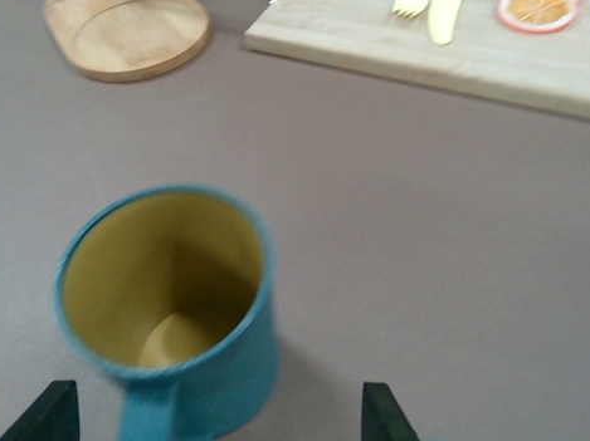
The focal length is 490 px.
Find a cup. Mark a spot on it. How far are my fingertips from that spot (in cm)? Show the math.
Where the fingertips would meet: pixel (219, 410), depth: about 16.4 cm
Cup: pixel (164, 284), depth: about 24.6 cm
Ahead = object depth - fingertip depth = 24.6 - 16.4 = 8.2 cm
Right of the fingertips: about -3.3 cm
Down from the fingertips: about -3.3 cm
Straight-line distance = sqrt(ahead^2 + right^2 + down^2) = sqrt(8.2^2 + (-3.3)^2 + (-3.3)^2) = 9.4 cm
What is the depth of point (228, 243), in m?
0.218
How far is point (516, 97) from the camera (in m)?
0.353
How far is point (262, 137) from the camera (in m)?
0.364
